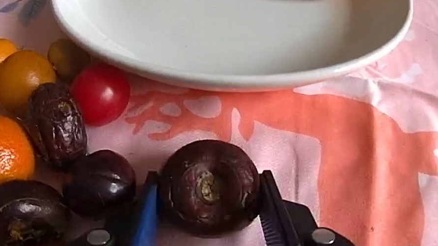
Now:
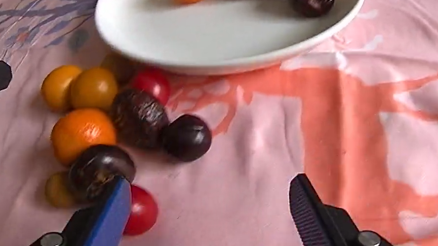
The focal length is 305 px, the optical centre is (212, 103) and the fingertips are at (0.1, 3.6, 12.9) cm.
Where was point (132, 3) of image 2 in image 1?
out of view
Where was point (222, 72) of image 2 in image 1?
[214, 88]
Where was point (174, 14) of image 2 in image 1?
out of view
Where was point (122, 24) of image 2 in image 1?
out of view
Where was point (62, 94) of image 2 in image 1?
out of view
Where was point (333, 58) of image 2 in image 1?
[365, 87]
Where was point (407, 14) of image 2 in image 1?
out of view
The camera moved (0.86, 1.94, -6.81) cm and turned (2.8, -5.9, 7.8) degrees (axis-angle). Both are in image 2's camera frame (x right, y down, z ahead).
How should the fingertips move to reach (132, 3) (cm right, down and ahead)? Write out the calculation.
Match in image 1: out of view, so can't triangulate
Depth by eye ≈ 29.8 cm
Right of the camera ≈ -8.4 cm
Down from the camera ≈ -10.4 cm
Offset = (right, down, depth) − fingertips = (-8.4, -10.4, 29.8) − (0.1, 3.6, 12.9) = (-8.5, -14.0, 16.9) cm
Would the fingertips close on that exact spot? no
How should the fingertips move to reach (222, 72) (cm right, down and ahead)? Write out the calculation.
Match in image 1: (214, 88)
Lens distortion: small
Corrected for the turn = (214, 88) rotated by (-2.8, 5.9, -7.8) degrees = (244, 101)
Shift in y = 101 − 72 = 29 px
Pixels from centre = 101 − 103 = -2 px
Depth = (focal length × move down − pixels from centre × move ahead) / shift = (305 × 1.94 − (-2) × (-6.81)) / 29 = (591.7 − 13.62) / 29 = 578.08 / 29 = 19.9 cm
Right of the camera = (x − centre x) × depth / focal length = (222 − 212) × 19.9 / 305 = 0.7 cm
Down from the camera = (y − centre y) × depth / focal length = (72 − 103) × 19.9 / 305 = -2.0 cm
Offset = (right, down, depth) − fingertips = (0.7, -2.0, 19.9) − (0.1, 3.6, 12.9) = (0.6, -5.6, 7.0) cm
Would the fingertips close on that exact spot? no
